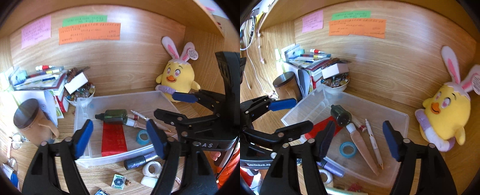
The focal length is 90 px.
Between the brown lidded cup located at x=286, y=85 and the white pen located at x=374, y=142, the distance is 30.3 cm.
The depth of the beige tube located at x=364, y=148 is 18.7 cm.
In camera coordinates, the white pen located at x=374, y=142 has a depth of 20.4 cm.
From where the picture was taken, the brown lidded cup located at x=286, y=85 is about 22.5 cm away.
